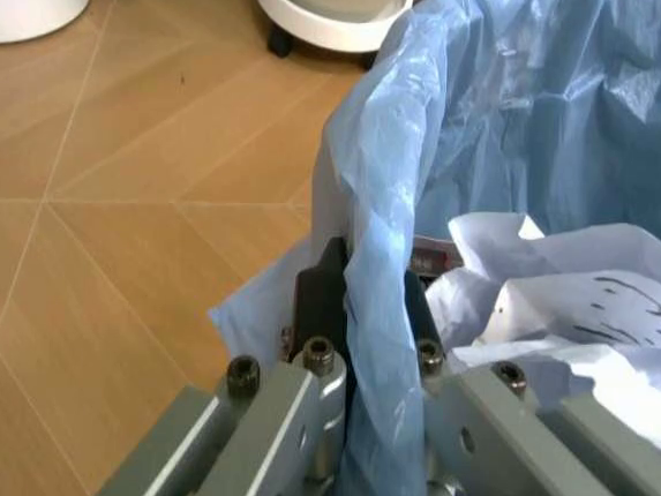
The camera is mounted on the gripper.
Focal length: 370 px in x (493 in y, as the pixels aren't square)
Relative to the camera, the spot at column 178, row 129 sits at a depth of 725 millimetres.
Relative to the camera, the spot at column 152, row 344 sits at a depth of 512 millimetres.
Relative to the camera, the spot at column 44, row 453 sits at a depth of 426 millimetres.
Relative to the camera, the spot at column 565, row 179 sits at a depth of 188 millimetres.
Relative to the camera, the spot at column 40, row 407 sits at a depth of 448 millimetres.
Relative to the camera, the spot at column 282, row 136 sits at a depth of 768 millimetres.
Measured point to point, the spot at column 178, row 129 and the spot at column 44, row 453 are 467 millimetres apart.
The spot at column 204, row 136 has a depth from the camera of 728 millimetres.
